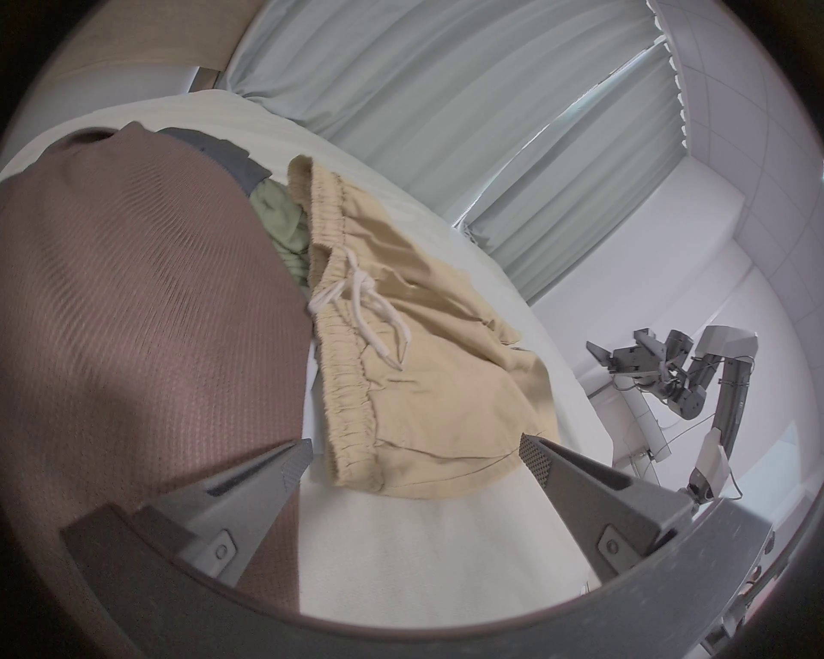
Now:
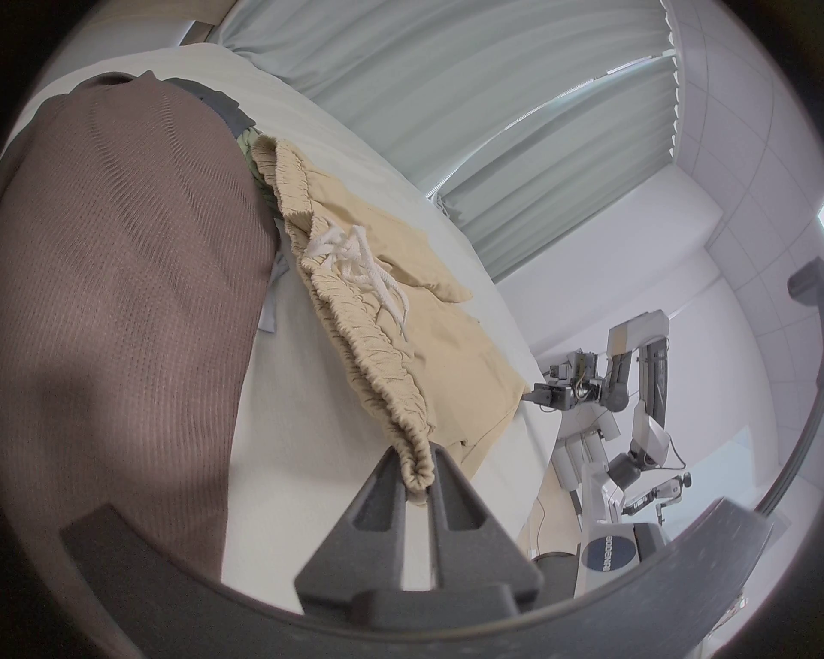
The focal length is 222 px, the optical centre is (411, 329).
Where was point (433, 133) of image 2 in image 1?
[453, 162]
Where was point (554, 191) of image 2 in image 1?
[579, 204]
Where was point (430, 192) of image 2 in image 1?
[456, 221]
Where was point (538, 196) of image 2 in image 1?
[564, 212]
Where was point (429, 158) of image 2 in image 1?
[452, 187]
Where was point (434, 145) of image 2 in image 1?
[455, 174]
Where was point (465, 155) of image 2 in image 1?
[487, 180]
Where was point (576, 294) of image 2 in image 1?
[614, 308]
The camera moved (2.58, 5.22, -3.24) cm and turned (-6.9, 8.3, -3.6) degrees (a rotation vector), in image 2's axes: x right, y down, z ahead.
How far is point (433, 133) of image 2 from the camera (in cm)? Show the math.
Same point in image 1: (453, 162)
Lens distortion: too large to triangulate
Estimated depth ≈ 94.9 cm
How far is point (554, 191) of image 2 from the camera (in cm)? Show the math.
Same point in image 1: (579, 204)
Lens distortion: too large to triangulate
Estimated depth ≈ 141.1 cm
